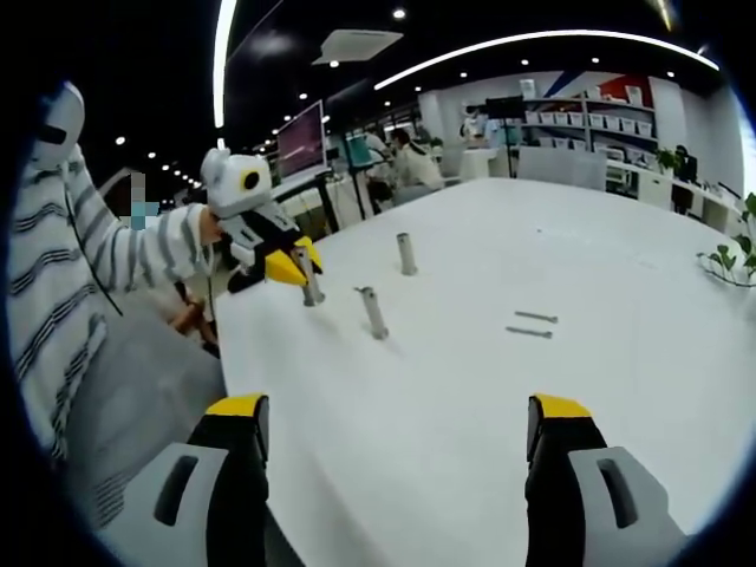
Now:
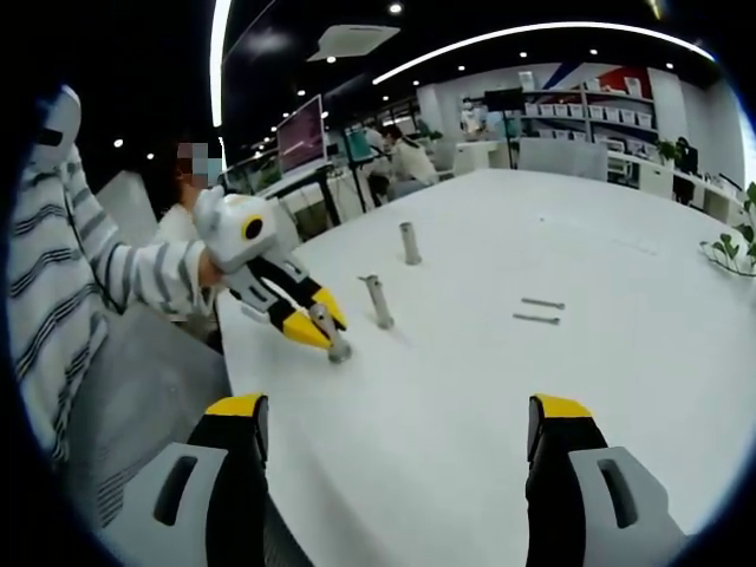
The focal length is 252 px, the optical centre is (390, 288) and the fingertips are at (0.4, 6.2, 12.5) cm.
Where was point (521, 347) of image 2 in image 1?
[513, 360]
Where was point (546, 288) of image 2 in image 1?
[542, 301]
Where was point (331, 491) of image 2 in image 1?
[329, 493]
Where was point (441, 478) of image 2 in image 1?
[435, 485]
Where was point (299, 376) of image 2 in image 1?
[297, 380]
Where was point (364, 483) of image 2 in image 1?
[359, 488]
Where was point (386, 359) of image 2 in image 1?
[382, 368]
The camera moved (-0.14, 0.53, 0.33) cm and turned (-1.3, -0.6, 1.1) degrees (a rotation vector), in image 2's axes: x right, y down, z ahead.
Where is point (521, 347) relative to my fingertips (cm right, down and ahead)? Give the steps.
Match in image 1: (513, 360)
Lens distortion: too large to triangulate
Estimated depth ≈ 20.8 cm
Right of the camera ≈ 12.2 cm
Down from the camera ≈ 5.5 cm
Offset = (right, down, depth) - fingertips = (12.2, 5.5, 20.8) - (0.4, 6.2, 12.5) = (11.8, -0.7, 8.3) cm
Is that point where the fingertips would close? no
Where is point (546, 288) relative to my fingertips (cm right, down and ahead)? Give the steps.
Match in image 1: (542, 301)
Lens distortion: too large to triangulate
Estimated depth ≈ 26.5 cm
Right of the camera ≈ 19.1 cm
Down from the camera ≈ 0.0 cm
Offset = (right, down, depth) - fingertips = (19.1, 0.0, 26.5) - (0.4, 6.2, 12.5) = (18.7, -6.2, 14.0) cm
Is that point where the fingertips would close? no
